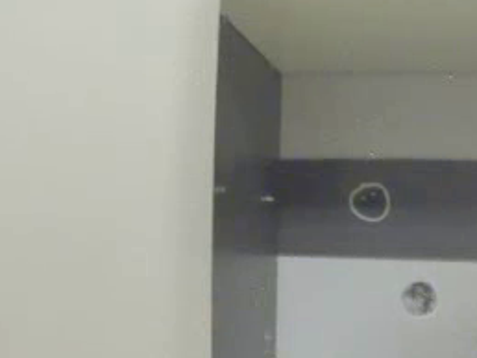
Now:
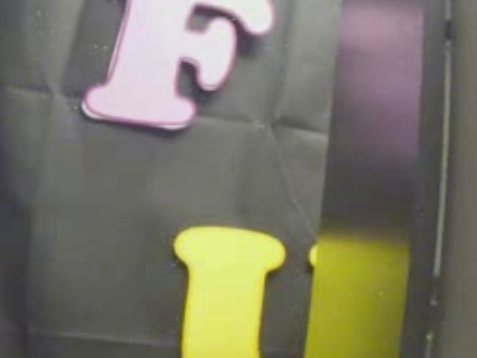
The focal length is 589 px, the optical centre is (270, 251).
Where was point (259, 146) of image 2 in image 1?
hidden
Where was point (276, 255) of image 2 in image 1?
hidden
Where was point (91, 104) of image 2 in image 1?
hidden
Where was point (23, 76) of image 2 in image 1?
hidden
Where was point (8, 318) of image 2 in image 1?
hidden
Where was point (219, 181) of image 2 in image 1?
hidden
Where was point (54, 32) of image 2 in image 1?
hidden
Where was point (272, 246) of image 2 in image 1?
hidden
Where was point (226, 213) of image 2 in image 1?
hidden
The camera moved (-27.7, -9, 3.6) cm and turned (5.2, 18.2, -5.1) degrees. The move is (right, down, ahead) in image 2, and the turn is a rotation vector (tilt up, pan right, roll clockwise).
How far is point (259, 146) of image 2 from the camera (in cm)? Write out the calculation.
In image 1: hidden, so can't triangulate
Estimated depth: about 98.0 cm
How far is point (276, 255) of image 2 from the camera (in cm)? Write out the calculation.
In image 1: hidden, so can't triangulate
Estimated depth: about 94.9 cm
